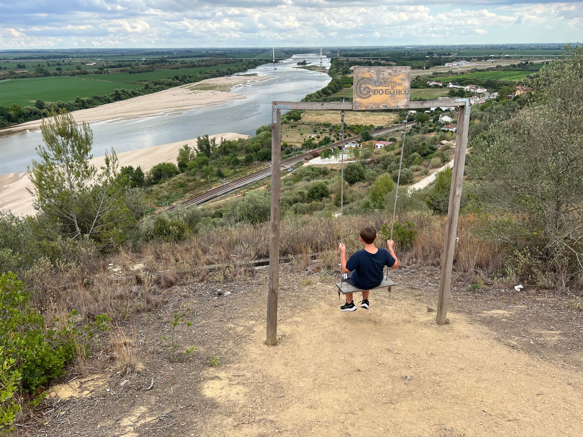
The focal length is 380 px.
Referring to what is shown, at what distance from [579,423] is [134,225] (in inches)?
464

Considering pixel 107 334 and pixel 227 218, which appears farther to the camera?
pixel 227 218

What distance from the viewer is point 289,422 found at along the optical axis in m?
3.32

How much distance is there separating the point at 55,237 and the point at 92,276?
409 cm

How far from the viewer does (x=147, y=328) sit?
16.1 ft

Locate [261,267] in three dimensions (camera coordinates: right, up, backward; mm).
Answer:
(-576, -934, -7184)

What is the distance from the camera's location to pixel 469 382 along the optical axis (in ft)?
12.3

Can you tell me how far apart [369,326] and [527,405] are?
73.6 inches

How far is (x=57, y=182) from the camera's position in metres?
11.3

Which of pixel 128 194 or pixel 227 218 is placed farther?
pixel 128 194

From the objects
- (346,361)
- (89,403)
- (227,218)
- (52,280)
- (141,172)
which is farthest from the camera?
(141,172)

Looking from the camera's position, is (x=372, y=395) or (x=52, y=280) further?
(x=52, y=280)

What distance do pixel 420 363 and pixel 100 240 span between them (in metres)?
10.2

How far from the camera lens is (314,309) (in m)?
5.40

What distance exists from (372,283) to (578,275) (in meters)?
3.44

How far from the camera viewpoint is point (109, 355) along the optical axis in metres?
4.20

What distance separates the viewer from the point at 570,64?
631 cm

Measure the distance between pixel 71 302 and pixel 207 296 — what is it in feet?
6.19

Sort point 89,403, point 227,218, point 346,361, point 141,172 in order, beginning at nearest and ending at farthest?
point 89,403 → point 346,361 → point 227,218 → point 141,172

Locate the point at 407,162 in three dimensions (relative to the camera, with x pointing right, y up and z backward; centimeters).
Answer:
(1034, 499, -3400)

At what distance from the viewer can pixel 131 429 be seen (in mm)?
3221

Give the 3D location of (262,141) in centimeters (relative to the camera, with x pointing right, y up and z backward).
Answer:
(-340, 894, -4406)

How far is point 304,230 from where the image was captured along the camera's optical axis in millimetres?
8258
